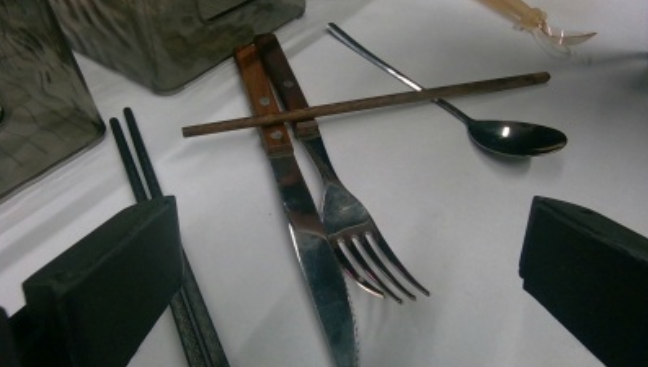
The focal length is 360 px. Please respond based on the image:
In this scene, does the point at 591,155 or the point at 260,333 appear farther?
the point at 591,155

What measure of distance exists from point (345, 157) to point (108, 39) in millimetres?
149

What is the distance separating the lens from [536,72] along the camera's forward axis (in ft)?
0.841

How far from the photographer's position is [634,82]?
0.888 ft

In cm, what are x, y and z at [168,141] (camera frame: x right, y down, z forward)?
(-8.1, -2.2, 18.3)

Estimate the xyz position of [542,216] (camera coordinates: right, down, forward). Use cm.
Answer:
(4.9, 0.7, 8.0)

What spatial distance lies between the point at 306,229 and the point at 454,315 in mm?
68

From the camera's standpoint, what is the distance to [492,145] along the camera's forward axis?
0.195 meters

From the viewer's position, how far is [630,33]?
330 mm

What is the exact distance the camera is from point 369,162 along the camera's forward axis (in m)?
0.188

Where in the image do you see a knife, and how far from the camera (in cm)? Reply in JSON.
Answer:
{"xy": [299, 203], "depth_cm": 15.9}

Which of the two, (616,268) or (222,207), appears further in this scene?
(222,207)

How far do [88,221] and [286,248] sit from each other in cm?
8.5

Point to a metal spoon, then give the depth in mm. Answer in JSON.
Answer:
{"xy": [513, 136], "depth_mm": 196}

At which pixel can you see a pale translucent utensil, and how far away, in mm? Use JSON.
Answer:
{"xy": [532, 15], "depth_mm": 320}

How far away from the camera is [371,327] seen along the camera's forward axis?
0.133m

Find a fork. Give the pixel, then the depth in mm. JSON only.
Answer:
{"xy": [340, 209], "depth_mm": 161}

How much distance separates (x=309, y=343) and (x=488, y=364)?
6.6cm

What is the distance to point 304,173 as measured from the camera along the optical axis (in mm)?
177

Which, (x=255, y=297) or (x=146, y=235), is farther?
(x=255, y=297)

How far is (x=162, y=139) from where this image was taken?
0.604 ft
